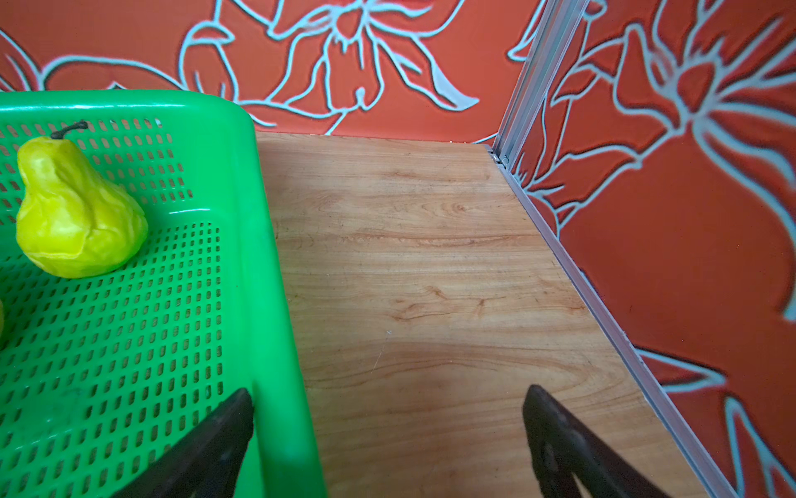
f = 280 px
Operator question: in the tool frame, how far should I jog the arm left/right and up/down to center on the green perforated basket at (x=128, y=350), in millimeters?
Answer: In the gripper frame, pointing the fingers straight at the green perforated basket at (x=128, y=350) calls for a shift of 169 millimeters to the left and 50 millimeters down.
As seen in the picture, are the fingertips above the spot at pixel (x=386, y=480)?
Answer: Yes.
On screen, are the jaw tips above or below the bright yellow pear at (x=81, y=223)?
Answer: The jaw tips appear below the bright yellow pear at (x=81, y=223) in the picture.
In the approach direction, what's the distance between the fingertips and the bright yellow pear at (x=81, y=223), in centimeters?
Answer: The bright yellow pear at (x=81, y=223) is 9.9 centimeters ahead.
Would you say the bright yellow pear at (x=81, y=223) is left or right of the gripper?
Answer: Left, judging by the image.
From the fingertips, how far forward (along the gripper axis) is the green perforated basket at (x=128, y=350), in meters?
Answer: The green perforated basket at (x=128, y=350) is 0.068 meters ahead.
